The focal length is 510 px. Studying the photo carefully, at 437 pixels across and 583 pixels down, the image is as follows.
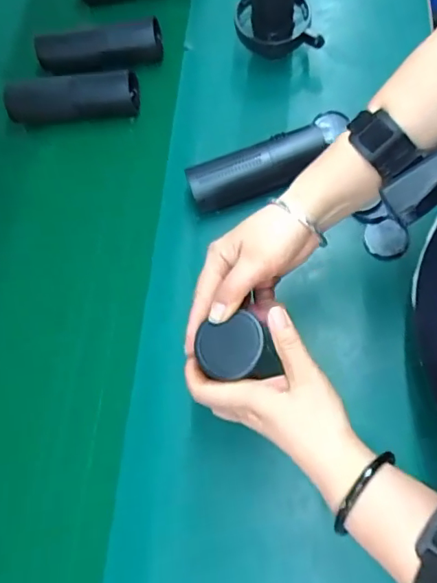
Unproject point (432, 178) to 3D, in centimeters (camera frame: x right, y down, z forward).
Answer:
(15.6, -8.2, 35.0)

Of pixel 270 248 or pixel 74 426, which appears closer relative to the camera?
pixel 270 248

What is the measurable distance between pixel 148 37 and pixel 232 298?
465mm

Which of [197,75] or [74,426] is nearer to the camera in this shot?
[197,75]

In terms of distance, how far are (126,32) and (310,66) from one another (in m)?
0.26

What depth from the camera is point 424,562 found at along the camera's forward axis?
30.3 centimetres

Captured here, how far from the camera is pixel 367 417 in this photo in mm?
543

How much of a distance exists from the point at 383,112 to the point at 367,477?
10.10 inches

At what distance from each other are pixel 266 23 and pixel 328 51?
0.296ft

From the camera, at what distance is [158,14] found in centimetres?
78.1

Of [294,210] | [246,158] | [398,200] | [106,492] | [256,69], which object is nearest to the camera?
[398,200]

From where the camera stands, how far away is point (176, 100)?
73.2cm

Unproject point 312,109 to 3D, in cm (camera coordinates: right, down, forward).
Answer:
(11.9, -23.2, 61.8)

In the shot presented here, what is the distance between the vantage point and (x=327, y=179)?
1.274 ft

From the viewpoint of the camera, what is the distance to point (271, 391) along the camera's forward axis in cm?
37.8

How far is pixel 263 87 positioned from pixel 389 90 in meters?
0.36

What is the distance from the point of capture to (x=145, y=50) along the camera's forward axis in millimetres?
680

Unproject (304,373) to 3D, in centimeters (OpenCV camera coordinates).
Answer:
(6.3, 5.7, 37.5)

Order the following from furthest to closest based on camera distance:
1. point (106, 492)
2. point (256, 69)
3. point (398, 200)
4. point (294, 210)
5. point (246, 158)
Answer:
point (106, 492), point (256, 69), point (246, 158), point (294, 210), point (398, 200)

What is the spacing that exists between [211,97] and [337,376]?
43.2 cm

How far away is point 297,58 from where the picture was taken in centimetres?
64.7

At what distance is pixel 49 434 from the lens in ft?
3.22

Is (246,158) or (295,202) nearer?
(295,202)
